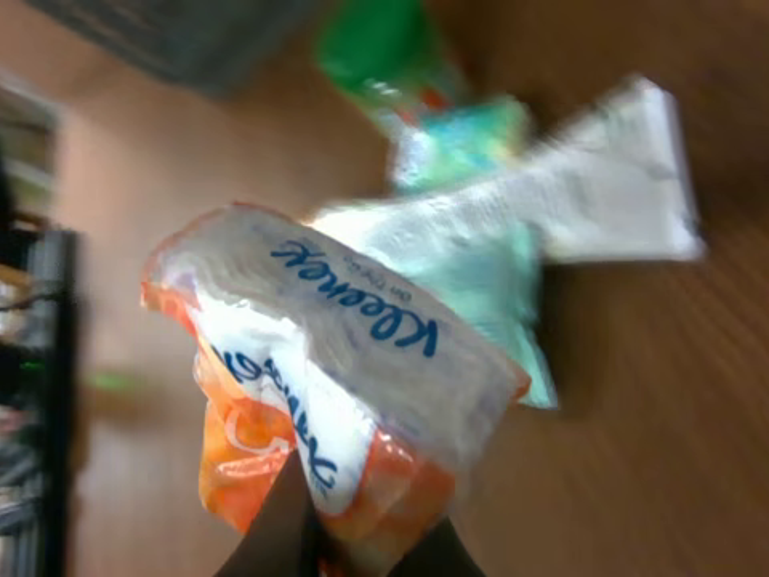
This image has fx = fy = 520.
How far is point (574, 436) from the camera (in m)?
0.237
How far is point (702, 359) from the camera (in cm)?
21.8
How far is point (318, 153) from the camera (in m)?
0.421
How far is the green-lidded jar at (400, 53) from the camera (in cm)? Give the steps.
Real span ≈ 6.4 cm
Edge pixels: (338, 87), (437, 34)
Span in pixels = √((437 − 338)² + (87 − 34)²) = 112 px
Distance from the camera = focal length × real span ÷ span in pixels = 520 × 6.4 ÷ 112 = 29.7 cm
